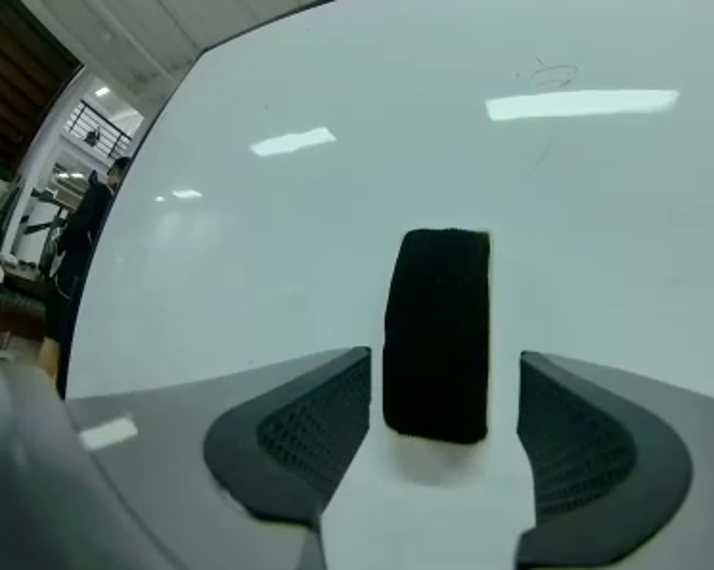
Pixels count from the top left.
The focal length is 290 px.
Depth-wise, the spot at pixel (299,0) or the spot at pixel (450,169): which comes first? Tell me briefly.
The spot at pixel (450,169) sits closer.
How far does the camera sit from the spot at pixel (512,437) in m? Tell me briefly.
0.134 m, roughly.
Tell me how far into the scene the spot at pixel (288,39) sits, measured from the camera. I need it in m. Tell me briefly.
Around 0.331 m.
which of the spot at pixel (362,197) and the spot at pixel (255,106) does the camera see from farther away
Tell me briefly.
The spot at pixel (255,106) lies farther out.
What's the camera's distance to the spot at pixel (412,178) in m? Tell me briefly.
0.188 m, roughly.
